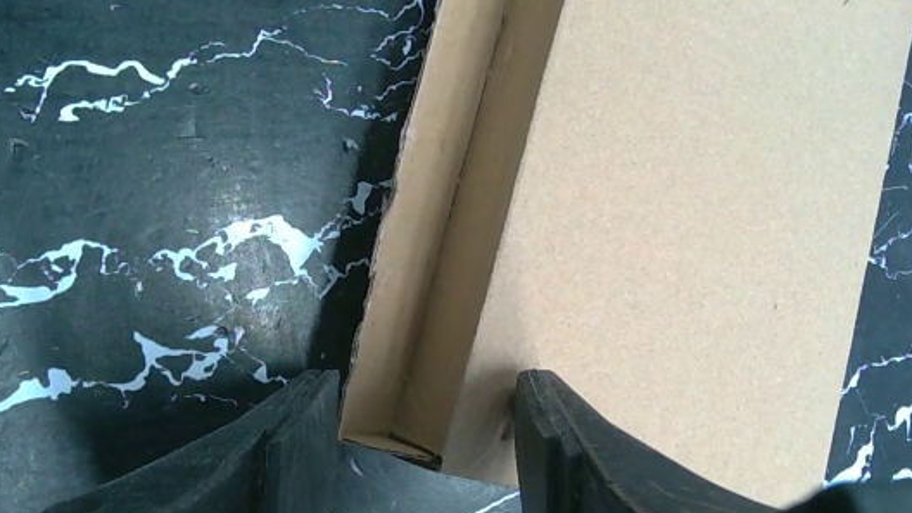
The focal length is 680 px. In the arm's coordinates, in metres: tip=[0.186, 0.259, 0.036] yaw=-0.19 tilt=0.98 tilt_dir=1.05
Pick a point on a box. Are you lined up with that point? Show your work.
Box: at (650, 128)
Going straight down, the gripper lands at: (421, 382)
Offset right in the image ≈ 0.054 m
Offset up in the image ≈ 0.061 m
Image right, in the arm's axes = (cos(yaw), sin(yaw)) = (cos(-0.19), sin(-0.19)) = (0.982, -0.189)
Image up, in the arm's axes = (-sin(yaw), cos(yaw)) = (0.189, 0.982)
Move = offset right × image right + offset up × image up = 0.054 × (0.982, -0.189) + 0.061 × (0.189, 0.982) = (0.065, 0.050) m
New position = tip + move = (0.186, 0.259) + (0.065, 0.050) = (0.251, 0.309) m
Distance to move = √(0.065² + 0.050²) = 0.082 m
Lined up (within 0.02 m)? 0.082 ≥ 0.02, so no
